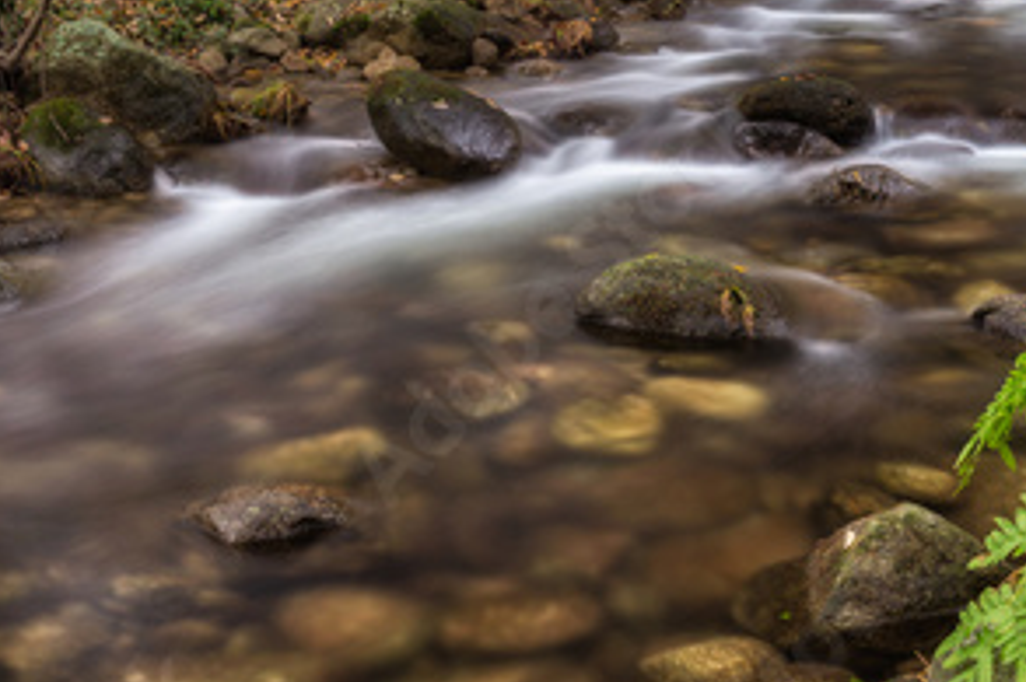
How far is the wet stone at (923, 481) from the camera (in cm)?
449.2
